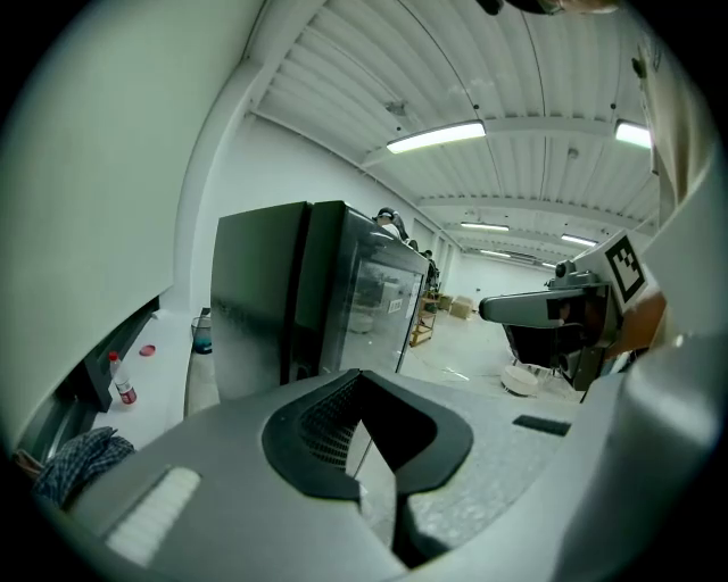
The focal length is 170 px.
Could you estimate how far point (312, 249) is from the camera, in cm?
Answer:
Approximately 14.3 cm.
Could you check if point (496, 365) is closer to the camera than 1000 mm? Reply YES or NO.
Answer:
NO
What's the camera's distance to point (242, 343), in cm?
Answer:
I'd say 22.4 cm.
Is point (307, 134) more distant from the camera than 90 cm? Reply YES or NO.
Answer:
YES
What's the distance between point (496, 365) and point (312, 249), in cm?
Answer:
approx 312.4 cm
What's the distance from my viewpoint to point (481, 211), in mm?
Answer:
I'd estimate 3438 mm.
